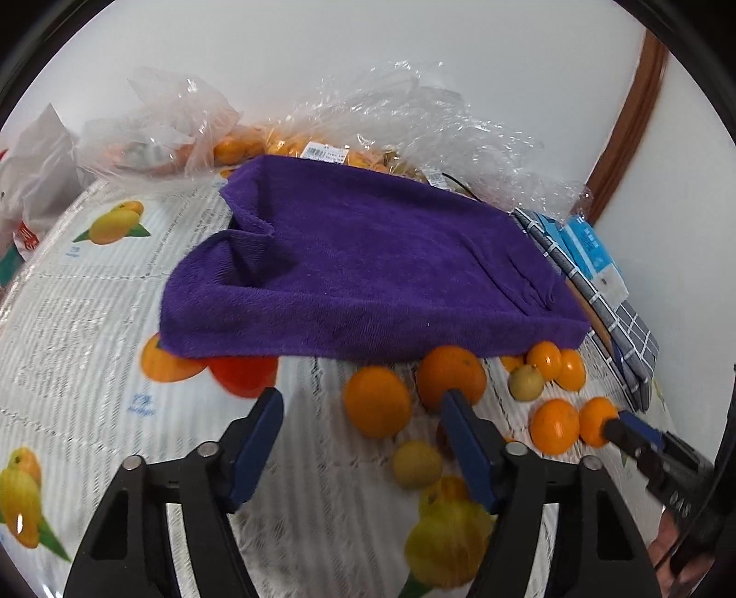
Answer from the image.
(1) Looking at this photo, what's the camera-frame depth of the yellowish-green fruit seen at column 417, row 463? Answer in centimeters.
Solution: Maybe 11 cm.
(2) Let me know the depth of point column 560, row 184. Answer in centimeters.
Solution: Looks like 48 cm.
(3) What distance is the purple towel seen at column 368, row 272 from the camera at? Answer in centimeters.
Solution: Roughly 21 cm from the viewpoint.
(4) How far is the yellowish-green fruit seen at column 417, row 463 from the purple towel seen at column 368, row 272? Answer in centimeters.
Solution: roughly 14 cm
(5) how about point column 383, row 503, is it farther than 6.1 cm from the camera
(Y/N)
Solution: Y
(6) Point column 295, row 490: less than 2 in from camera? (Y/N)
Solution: N
